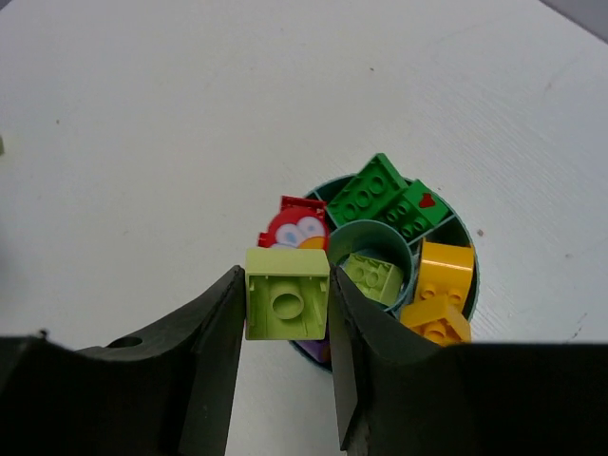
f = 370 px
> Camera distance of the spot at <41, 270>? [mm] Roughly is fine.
440 millimeters
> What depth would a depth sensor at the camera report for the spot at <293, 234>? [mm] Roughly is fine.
229 millimeters
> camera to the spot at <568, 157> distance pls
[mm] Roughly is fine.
338 millimeters
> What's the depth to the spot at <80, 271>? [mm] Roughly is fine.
427 millimeters
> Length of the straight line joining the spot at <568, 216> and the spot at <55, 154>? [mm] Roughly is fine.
583 millimeters
